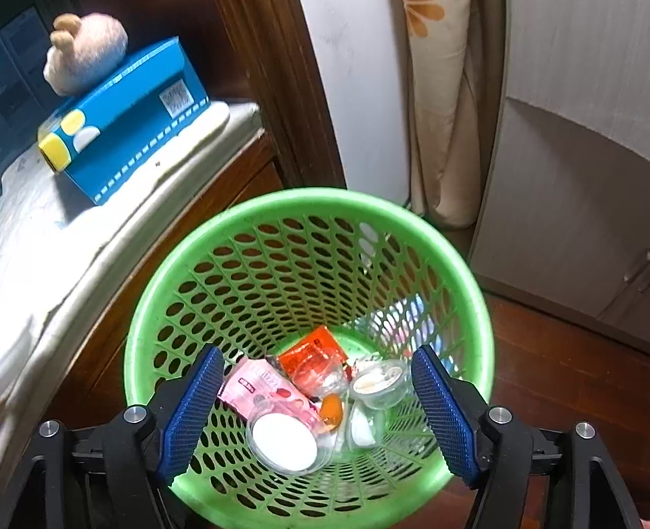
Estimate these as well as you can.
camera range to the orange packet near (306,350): 418 millimetres
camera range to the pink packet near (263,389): 332 millimetres
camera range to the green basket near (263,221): 282 millimetres
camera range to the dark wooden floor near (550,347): 606 millimetres
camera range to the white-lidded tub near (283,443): 293 millimetres
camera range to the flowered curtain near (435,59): 419 millimetres
